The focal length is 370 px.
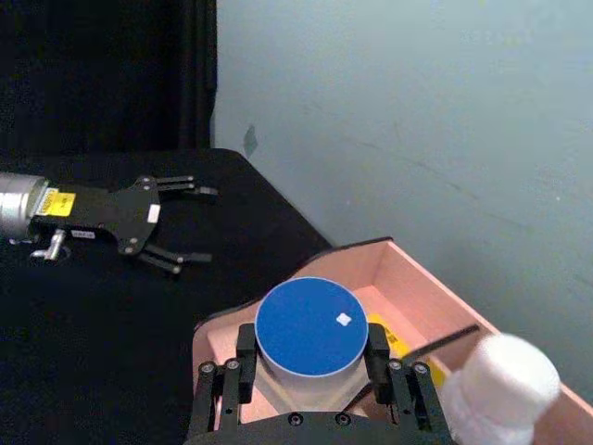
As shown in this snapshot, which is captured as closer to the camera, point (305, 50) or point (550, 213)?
point (550, 213)

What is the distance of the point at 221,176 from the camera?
720mm

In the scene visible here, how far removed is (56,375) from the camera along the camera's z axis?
12.84 inches

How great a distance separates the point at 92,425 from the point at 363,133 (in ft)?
1.390

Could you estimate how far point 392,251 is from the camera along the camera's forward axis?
0.338m

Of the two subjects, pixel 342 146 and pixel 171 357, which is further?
pixel 342 146

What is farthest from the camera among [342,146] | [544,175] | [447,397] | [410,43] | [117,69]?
[117,69]

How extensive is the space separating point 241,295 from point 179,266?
15.3 cm

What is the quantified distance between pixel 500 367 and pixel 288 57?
0.567m

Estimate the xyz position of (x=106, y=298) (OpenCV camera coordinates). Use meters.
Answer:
(-0.212, 0.086, 0.410)

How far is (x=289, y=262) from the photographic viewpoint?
0.521 meters

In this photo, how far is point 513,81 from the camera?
0.308 m

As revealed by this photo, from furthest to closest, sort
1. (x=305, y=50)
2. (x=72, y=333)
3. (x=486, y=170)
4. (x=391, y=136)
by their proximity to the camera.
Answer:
(x=305, y=50) → (x=391, y=136) → (x=72, y=333) → (x=486, y=170)

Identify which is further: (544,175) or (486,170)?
(486,170)

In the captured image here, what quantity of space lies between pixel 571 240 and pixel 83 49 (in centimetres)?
85.7

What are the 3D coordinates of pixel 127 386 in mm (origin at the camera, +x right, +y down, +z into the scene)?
(-151, 148, 328)

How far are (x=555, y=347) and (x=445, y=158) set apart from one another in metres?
0.199

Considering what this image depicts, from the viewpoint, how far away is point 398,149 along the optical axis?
0.431 metres

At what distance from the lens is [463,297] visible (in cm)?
38.6

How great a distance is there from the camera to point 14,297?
1.288 ft

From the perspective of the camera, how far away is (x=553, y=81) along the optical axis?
28.3cm

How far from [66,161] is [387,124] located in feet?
1.987

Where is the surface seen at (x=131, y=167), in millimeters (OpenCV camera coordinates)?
(-314, -107, 701)
